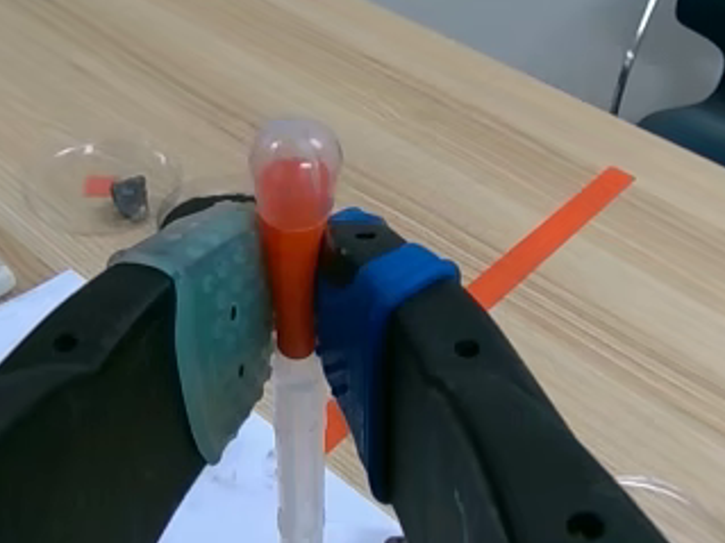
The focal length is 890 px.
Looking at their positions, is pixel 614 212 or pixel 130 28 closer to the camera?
pixel 614 212

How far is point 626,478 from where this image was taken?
422 millimetres

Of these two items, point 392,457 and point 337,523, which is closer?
point 392,457

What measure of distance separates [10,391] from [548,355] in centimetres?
42.2

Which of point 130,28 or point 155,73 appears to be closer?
point 155,73

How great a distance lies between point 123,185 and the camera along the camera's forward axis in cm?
51.4

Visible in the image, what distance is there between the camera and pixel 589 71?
130.0 centimetres

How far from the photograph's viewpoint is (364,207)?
555mm

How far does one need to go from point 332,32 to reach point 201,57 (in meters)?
0.12

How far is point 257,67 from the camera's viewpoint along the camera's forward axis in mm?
669

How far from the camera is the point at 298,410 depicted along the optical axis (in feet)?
0.45

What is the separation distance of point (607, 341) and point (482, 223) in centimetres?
11.3

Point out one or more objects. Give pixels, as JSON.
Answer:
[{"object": "pipette", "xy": [298, 480]}]

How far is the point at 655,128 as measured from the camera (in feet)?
3.95

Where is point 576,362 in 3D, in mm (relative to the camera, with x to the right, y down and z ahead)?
(114, 48, 476)

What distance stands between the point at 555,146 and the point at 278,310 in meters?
0.54

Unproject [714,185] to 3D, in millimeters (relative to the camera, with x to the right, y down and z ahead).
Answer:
(246, -60, 613)

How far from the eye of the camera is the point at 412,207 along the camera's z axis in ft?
1.84
